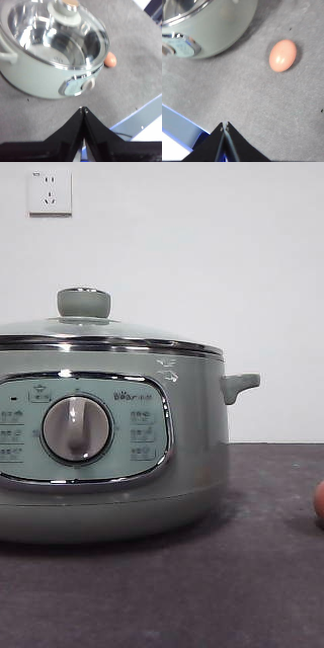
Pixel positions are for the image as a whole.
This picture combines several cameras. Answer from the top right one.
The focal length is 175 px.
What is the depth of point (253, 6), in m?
0.333
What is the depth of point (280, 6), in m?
0.365
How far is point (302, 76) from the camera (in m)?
0.313
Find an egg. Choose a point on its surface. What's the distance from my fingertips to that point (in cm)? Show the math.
Where the fingertips would meet: pixel (224, 126), depth: about 13.4 cm
Egg: pixel (283, 55), depth: about 30.1 cm
Ahead = object depth - fingertip depth = 30.1 - 13.4 = 16.7 cm
Right of the fingertips: about 10.0 cm
Down from the fingertips: about -8.9 cm
Total distance = sqrt(ahead^2 + right^2 + down^2) = sqrt(16.7^2 + 10.0^2 + (-8.9)^2) = 21.4 cm
